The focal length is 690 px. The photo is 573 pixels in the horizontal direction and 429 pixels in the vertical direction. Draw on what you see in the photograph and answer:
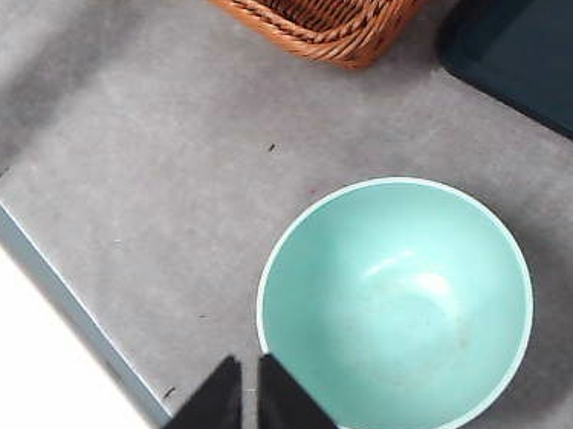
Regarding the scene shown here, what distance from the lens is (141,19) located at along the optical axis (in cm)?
51.6

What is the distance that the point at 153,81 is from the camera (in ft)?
1.590

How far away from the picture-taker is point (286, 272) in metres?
0.348

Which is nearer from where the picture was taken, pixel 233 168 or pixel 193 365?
pixel 193 365

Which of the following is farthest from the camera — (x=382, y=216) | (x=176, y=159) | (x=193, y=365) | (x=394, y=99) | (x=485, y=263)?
(x=176, y=159)

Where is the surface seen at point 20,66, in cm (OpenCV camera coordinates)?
(-21.2, -11.8, 53.9)

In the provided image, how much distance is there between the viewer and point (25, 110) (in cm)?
51.6

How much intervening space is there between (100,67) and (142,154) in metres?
0.095

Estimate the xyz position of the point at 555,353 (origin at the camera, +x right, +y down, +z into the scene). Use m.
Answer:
(0.124, 0.065, 0.330)

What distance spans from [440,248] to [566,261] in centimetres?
5.9

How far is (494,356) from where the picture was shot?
31.2 centimetres

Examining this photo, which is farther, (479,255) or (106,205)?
(106,205)

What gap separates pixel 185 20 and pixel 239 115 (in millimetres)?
102

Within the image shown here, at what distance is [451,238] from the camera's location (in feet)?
1.124

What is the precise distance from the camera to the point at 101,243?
440 millimetres

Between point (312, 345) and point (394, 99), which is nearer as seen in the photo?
point (312, 345)

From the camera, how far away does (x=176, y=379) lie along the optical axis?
0.383 metres

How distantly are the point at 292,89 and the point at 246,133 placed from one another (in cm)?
4.1

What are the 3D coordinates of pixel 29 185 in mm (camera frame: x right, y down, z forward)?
(-183, -21, 481)

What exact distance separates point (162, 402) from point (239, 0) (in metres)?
0.234

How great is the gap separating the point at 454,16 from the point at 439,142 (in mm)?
84

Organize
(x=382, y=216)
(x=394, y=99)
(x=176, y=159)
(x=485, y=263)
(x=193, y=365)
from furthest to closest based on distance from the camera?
(x=176, y=159)
(x=394, y=99)
(x=193, y=365)
(x=382, y=216)
(x=485, y=263)

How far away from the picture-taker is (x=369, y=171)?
40.0 cm
